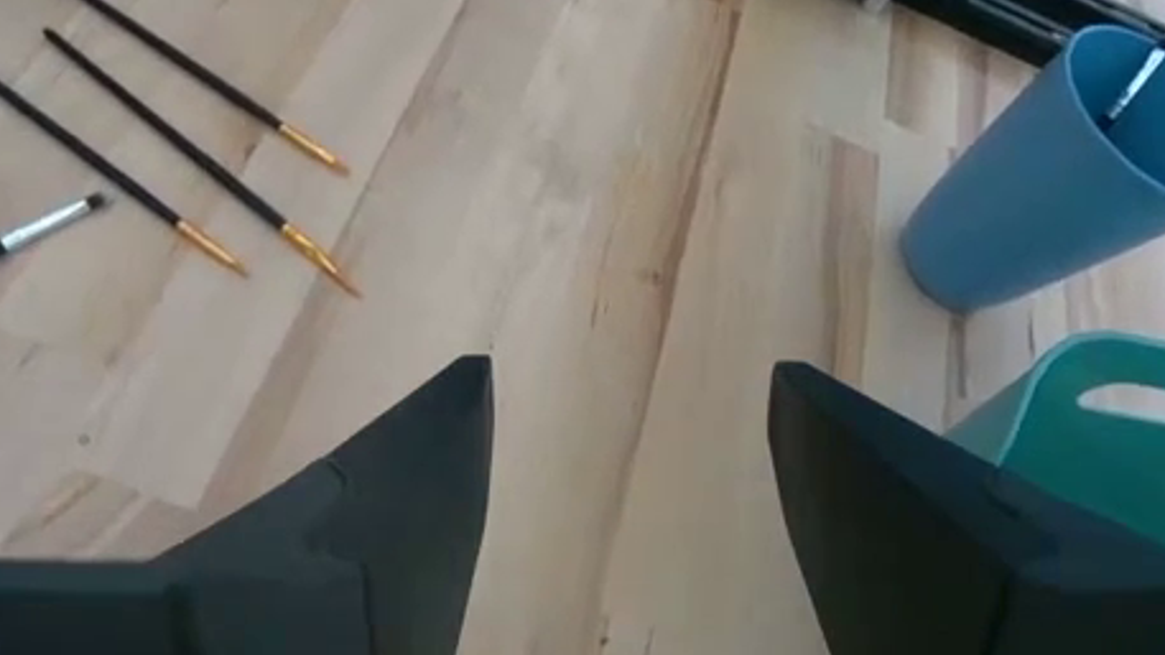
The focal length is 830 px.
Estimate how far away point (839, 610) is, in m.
0.09
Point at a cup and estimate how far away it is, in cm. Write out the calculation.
Pixel: (1059, 192)
Opposite edges: (995, 119), (1133, 248)
Size in the image = √((1133 - 995)² + (248 - 119)²) = 189 px
Actual size ≈ 7.2 cm
Depth = focal length · actual size / size in the image = 830 · 7.2 / 189 = 31.6 cm
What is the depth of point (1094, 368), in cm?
26.1
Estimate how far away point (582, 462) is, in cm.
31.2
